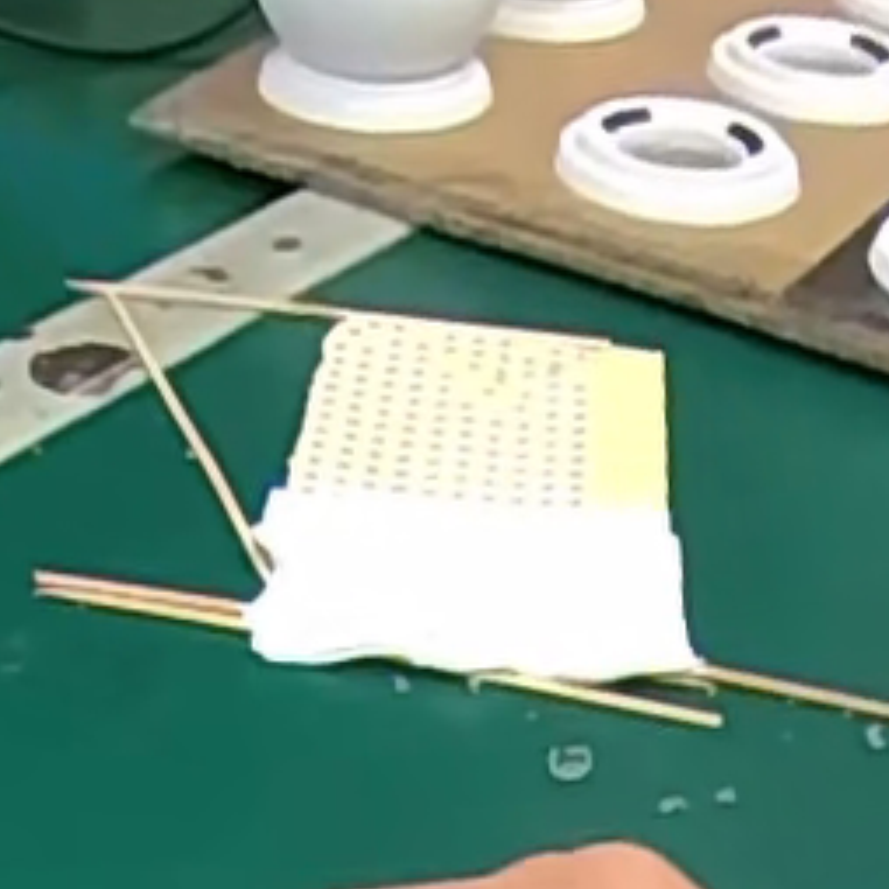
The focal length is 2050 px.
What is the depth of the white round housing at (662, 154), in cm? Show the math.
Edges: (555, 149), (801, 180)
Actual size ≈ 7.4 cm
Apparent size = √((801 - 555)² + (180 - 149)²) = 248 px
Distance = focal length · actual size / apparent size = 2050 · 7.4 / 248 = 61.2 cm
